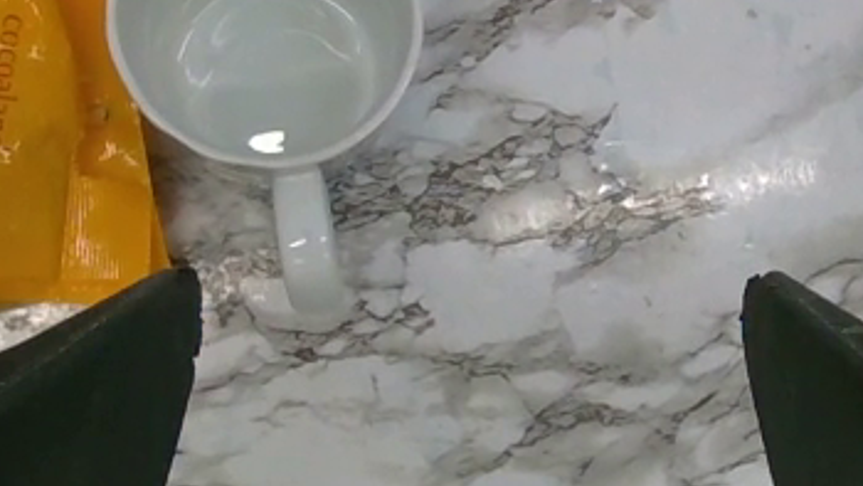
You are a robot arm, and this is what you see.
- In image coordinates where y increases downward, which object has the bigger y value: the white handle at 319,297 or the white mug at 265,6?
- The white handle
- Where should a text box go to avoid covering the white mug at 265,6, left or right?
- Right
